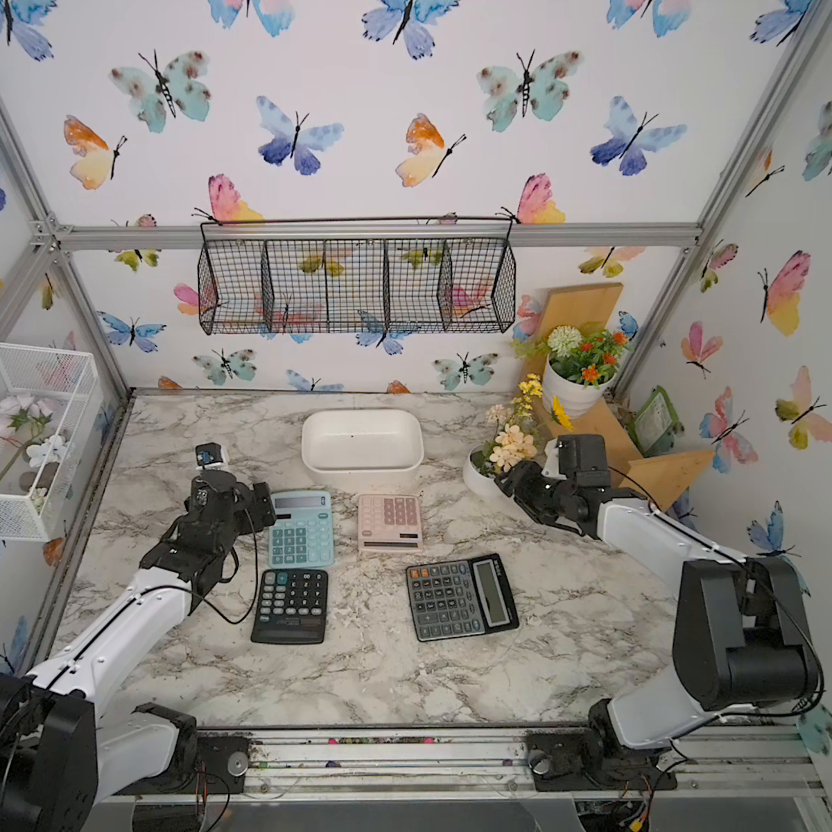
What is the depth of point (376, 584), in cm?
93.3
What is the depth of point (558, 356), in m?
1.032
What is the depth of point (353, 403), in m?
1.222
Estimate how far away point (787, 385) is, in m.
0.789
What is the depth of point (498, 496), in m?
1.040
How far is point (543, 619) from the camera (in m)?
0.895
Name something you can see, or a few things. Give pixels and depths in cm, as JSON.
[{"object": "black calculator dark keys", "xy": [289, 606], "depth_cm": 88.2}]
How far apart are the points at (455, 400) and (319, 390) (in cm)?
32.4
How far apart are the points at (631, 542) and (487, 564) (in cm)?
34.1
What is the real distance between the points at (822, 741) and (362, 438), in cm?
86.8
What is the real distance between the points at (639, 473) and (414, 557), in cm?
40.3
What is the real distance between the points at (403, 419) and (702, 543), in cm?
63.9
